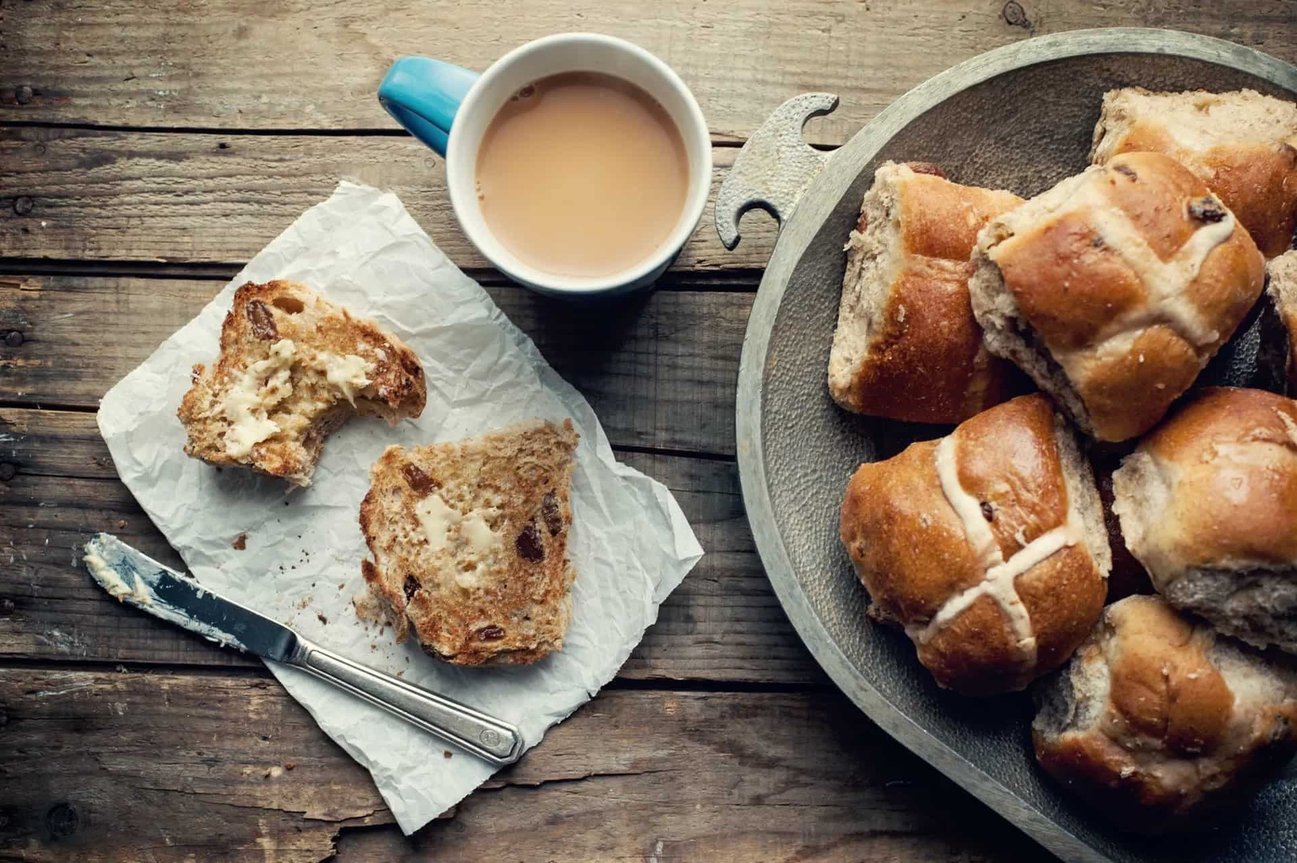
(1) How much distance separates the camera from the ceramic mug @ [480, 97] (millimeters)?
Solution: Roughly 390 mm.
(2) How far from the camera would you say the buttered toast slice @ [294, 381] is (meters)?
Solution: 0.44 m.
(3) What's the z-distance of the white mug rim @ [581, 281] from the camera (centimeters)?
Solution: That's 40 cm.
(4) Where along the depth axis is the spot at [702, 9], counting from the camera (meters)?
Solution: That's 0.46 m.
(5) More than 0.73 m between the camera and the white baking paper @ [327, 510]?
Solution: nope
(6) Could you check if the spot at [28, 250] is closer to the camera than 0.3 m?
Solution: nope
